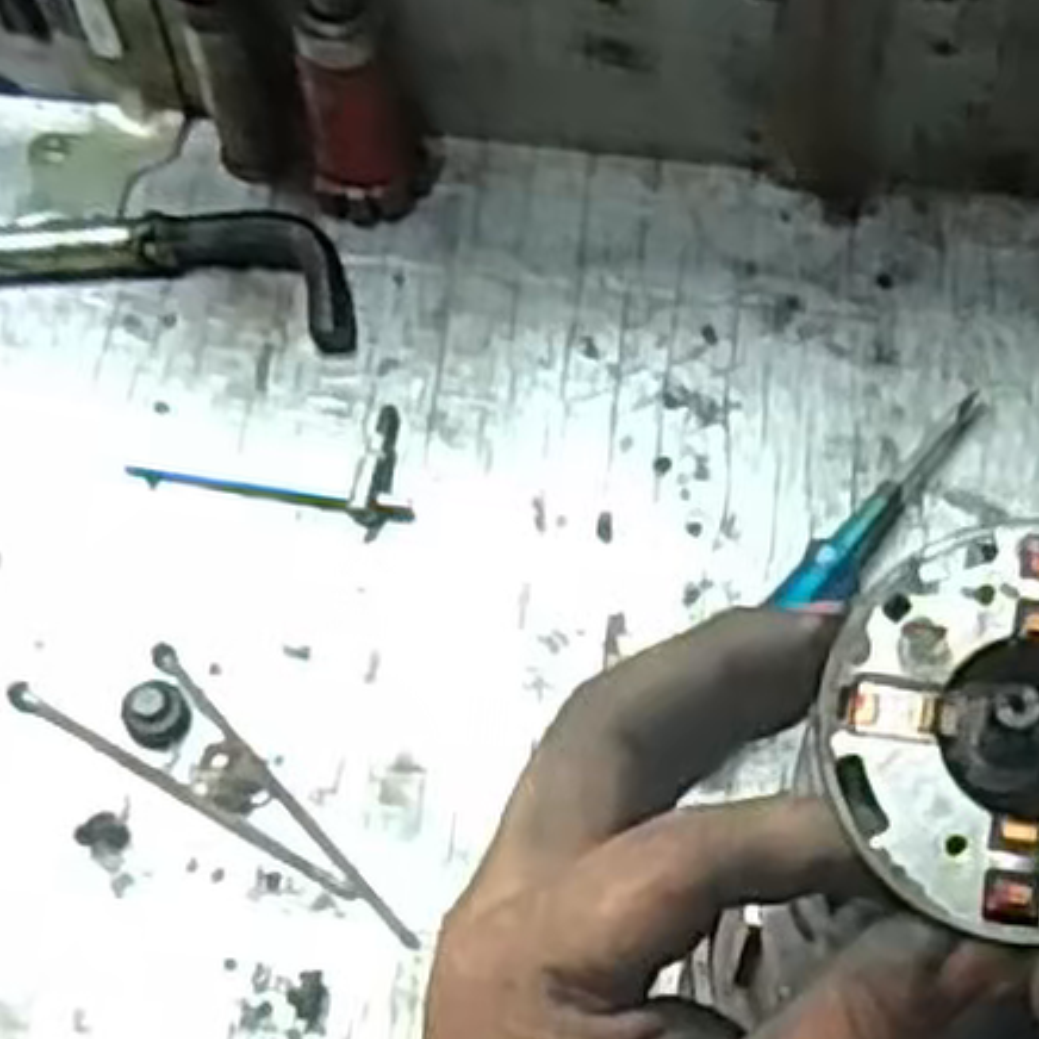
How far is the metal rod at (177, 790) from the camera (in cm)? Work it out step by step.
Endpoints: (6, 688), (348, 901)
Physical span ≈ 14.3 cm
Span in the image = √((348 − 6)² + (901 − 688)²) = 403 px
Focal length ≈ 1810 px
Distance = focal length × physical span / span in the image = 1810 × 14.3 / 403 = 64.2 cm
